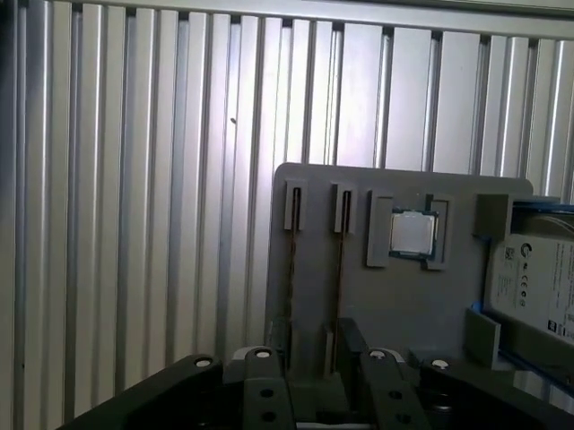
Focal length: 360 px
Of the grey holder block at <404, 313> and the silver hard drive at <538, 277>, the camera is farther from the grey holder block.
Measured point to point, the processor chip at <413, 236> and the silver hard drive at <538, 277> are 0.08 m apart.
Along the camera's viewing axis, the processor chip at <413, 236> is 0.27 m out.
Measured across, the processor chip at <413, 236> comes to 0.03 m.
